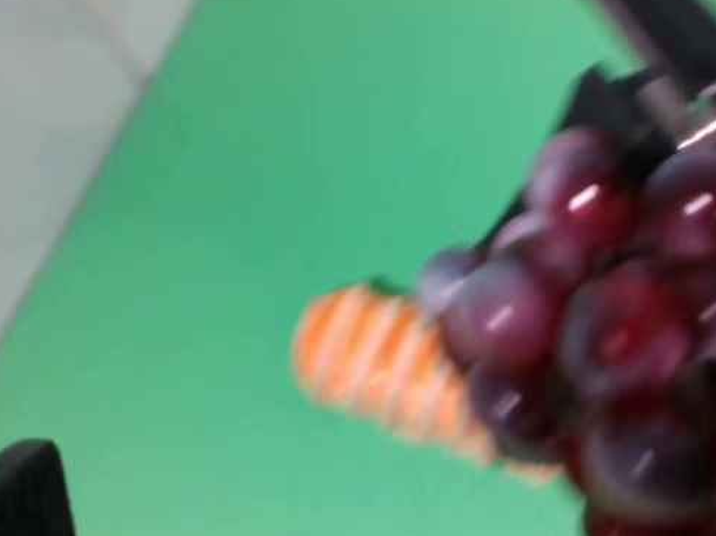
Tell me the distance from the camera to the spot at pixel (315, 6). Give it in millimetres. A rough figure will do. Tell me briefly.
523 mm.

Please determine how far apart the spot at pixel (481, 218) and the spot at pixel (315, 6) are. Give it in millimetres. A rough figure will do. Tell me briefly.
Somewhere around 164 mm.

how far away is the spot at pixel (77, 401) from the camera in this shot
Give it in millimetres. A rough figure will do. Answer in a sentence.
The spot at pixel (77, 401) sits about 474 mm away.

